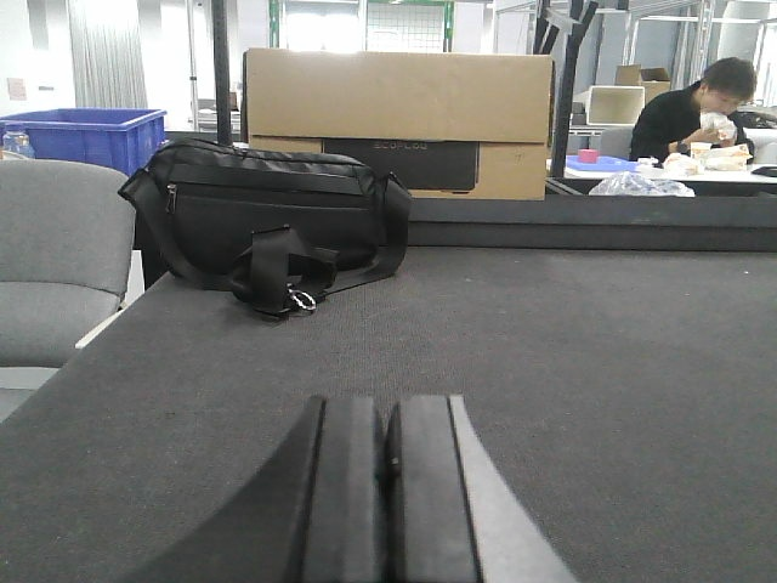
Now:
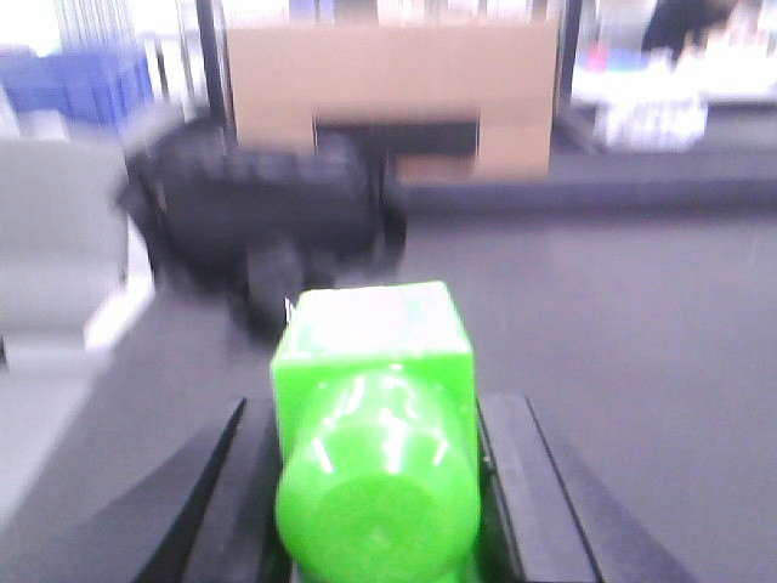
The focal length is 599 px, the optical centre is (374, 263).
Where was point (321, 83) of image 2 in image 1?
[330, 102]
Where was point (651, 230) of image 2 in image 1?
[645, 255]
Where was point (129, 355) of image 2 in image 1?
[125, 322]
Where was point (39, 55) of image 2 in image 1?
[61, 109]
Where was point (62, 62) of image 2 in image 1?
[80, 112]
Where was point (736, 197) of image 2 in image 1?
[726, 228]
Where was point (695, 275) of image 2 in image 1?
[690, 285]
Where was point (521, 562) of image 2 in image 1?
on the gripper
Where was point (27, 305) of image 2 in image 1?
[19, 327]
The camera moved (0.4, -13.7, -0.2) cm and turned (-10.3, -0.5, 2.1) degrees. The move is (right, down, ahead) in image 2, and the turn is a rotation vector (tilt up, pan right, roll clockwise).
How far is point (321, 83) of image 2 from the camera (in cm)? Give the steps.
In image 1: (330, 102)
Lens distortion: small
Corrected for the turn = (330, 102) rotated by (10.3, 0.5, -2.1) degrees = (324, -19)
Shift in y = -19 − 83 = -102 px
Pixels from centre = -19 − 263 = -282 px
Depth = (focal length × move down − pixels from centre × move ahead) ÷ shift = (599 × (-13.7) − (-282) × (-0.2)) ÷ (-102) = (-8206.3 − 56.4) ÷ (-102) = -8262.7 ÷ (-102) = 81.0 cm
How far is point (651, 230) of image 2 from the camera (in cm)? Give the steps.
In image 1: (645, 255)
Lens distortion: small
Corrected for the turn = (645, 255) rotated by (10.3, 0.5, -2.1) degrees = (654, 135)
Shift in y = 135 − 230 = -95 px
Pixels from centre = 135 − 263 = -128 px
Depth = (focal length × move down − pixels from centre × move ahead) ÷ shift = (599 × (-13.7) − (-128) × (-0.2)) ÷ (-95) = (-8206.3 − 25.6) ÷ (-95) = -8231.9 ÷ (-95) = 86.7 cm
